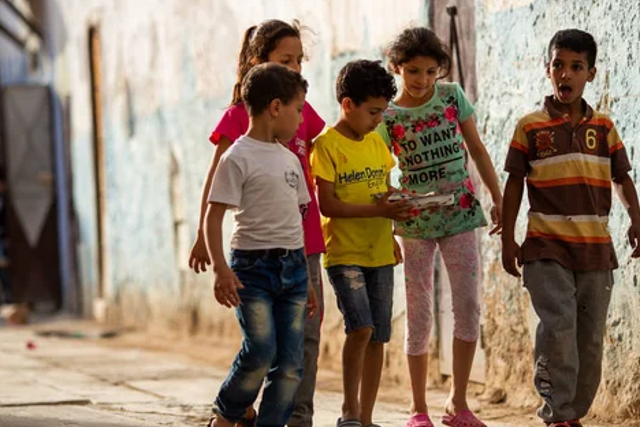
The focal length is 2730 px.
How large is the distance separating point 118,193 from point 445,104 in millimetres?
15369

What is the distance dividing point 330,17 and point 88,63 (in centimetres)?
1178

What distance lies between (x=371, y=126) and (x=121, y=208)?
15708 mm

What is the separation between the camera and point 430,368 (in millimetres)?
13479

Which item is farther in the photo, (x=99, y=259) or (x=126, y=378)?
(x=99, y=259)

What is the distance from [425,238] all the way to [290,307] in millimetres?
1639

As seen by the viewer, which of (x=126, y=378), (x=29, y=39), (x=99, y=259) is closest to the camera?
(x=126, y=378)

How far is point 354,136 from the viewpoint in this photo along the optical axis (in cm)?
989

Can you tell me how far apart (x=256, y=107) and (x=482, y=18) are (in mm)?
3841

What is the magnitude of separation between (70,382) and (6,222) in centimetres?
1510

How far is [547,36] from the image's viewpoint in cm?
1152

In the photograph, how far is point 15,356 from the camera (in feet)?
63.7

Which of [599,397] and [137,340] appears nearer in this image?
[599,397]

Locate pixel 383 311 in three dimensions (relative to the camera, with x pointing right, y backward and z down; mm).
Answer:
(233, -9995, 359)

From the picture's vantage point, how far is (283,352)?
887 cm

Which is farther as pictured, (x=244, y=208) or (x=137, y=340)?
(x=137, y=340)

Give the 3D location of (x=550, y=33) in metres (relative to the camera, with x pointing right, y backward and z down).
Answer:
(0.97, -11.47, -0.76)

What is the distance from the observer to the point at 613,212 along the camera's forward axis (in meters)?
10.8

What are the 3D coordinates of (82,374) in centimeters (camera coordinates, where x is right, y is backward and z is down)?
(-144, -1659, 98)

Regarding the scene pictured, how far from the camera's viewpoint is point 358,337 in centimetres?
986

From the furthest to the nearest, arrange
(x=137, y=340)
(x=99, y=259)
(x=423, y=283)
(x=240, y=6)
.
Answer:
(x=99, y=259) > (x=137, y=340) > (x=240, y=6) > (x=423, y=283)

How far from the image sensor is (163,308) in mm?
22751

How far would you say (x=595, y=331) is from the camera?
31.8ft
